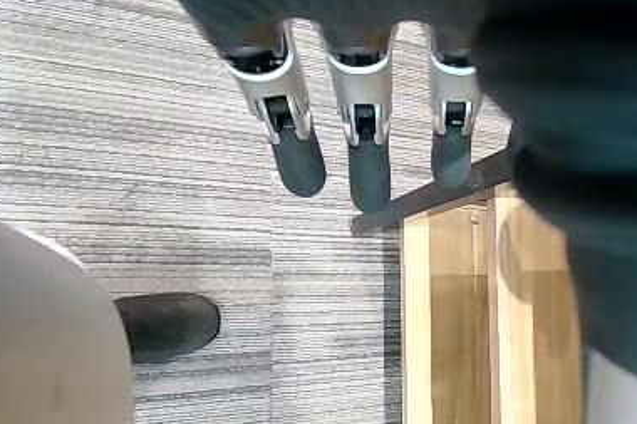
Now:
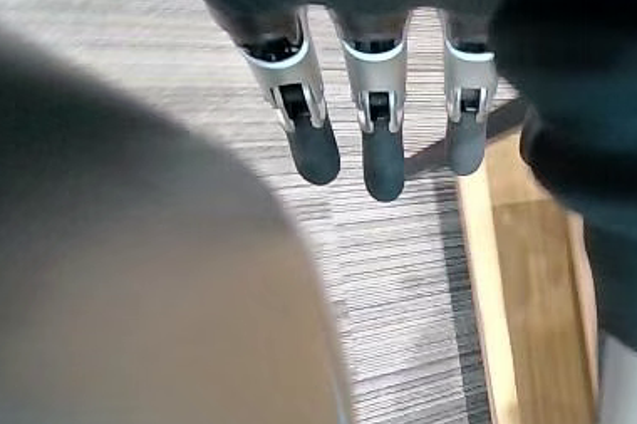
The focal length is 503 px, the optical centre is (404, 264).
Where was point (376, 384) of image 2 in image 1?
out of view
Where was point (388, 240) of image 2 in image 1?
[326, 295]
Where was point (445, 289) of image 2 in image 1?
[378, 352]
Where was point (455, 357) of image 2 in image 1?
out of view
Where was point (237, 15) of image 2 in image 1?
on the gripper
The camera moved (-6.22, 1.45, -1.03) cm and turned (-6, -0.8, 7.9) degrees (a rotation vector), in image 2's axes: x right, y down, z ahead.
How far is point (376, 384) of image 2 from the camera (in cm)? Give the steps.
Same point in image 1: out of view, so can't triangulate
Depth ~ 59.1 cm
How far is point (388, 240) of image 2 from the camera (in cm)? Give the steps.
Same point in image 1: (326, 295)
Lens distortion: small
Corrected for the turn = (326, 295) rotated by (6, 0.8, -7.9) degrees = (335, 252)
Parallax in x = 335 - 388 = -53 px
Pixels from centre = 335 - 404 = -69 px
Depth = (focal length * move right - pixels from centre * move ahead) / parallax = (503 * (-6.22) - (-69) * (-1.03)) / (-53) = (-3128.66 - 71.07) / (-53) = -3199.73 / (-53) = 60.4 cm
